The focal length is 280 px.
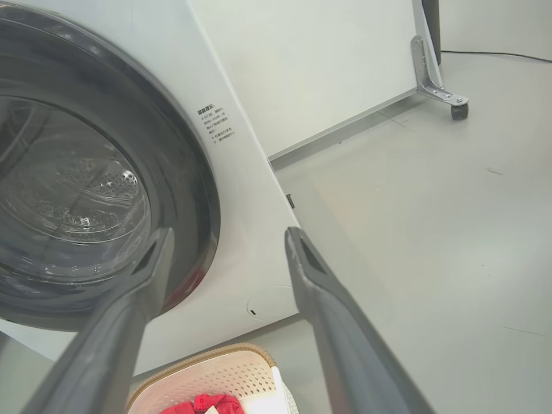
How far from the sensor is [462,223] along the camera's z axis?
0.65 m

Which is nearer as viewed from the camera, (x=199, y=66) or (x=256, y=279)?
(x=199, y=66)

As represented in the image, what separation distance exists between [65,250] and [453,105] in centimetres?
106.9

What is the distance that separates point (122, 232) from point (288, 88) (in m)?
0.72

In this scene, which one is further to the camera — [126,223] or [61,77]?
[126,223]

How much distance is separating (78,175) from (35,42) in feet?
0.65

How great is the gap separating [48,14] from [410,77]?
1.03 meters

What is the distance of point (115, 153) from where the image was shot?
391mm

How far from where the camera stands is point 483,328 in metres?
0.48

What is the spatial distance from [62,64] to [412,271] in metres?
0.66

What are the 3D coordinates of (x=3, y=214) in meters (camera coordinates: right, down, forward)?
(-0.434, 0.010, 0.394)

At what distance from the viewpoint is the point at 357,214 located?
80.5 cm

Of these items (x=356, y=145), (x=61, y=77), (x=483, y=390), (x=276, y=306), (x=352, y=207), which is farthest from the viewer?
(x=356, y=145)

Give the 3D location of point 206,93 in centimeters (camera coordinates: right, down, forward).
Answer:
(-8.2, -13.4, 33.7)

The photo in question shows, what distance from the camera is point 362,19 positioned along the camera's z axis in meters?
0.90

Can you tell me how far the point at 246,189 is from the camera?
0.41m

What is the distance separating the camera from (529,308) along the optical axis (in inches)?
18.72

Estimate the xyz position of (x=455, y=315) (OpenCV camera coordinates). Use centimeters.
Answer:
(30.8, 18.8, 51.1)

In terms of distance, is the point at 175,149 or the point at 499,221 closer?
the point at 175,149

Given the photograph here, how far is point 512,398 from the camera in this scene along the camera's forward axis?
0.39 metres

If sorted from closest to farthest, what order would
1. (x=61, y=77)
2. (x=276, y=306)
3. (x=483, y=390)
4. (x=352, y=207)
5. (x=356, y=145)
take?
(x=61, y=77)
(x=483, y=390)
(x=276, y=306)
(x=352, y=207)
(x=356, y=145)

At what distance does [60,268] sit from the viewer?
435 mm

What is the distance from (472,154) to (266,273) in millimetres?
655
